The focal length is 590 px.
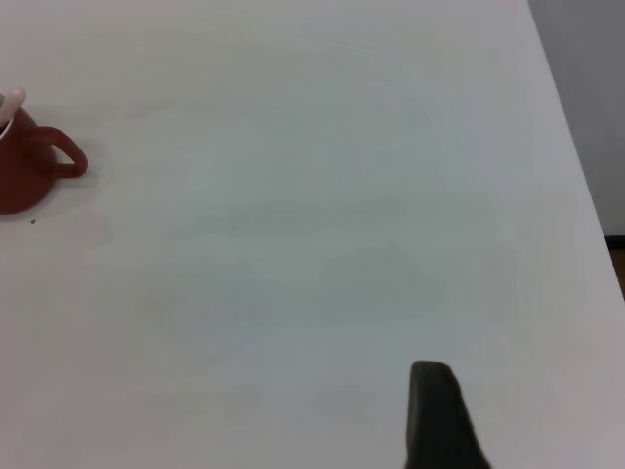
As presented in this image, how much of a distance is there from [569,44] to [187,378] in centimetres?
68.5

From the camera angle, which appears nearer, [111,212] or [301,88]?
[111,212]

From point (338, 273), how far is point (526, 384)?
0.180 meters

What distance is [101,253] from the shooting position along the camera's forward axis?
53.9 centimetres

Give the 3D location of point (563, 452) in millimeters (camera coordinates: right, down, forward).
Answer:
(196, 163, 458)

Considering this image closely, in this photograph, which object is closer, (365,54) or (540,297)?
(540,297)

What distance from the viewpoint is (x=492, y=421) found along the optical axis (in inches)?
18.45

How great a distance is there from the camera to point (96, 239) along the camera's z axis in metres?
0.546

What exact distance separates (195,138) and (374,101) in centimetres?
19.2

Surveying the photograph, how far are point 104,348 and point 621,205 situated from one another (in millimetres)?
1033

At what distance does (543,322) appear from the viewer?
1.678 feet

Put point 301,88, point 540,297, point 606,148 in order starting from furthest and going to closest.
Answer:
point 606,148 → point 301,88 → point 540,297

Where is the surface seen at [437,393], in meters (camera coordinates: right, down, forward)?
(0.024, 0.028, 0.108)

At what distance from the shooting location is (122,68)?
25.71 inches

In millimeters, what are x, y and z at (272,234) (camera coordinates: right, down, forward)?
(-32, -4, 551)

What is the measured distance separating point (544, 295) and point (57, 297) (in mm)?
424

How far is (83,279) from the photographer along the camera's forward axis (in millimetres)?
526

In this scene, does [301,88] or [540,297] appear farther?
[301,88]

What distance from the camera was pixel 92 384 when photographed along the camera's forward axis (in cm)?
48.0

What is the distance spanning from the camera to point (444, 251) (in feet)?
1.788

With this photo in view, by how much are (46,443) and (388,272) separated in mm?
309

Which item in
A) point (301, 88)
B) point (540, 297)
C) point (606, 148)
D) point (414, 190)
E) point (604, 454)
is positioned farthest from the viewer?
point (606, 148)

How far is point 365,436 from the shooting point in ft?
1.517
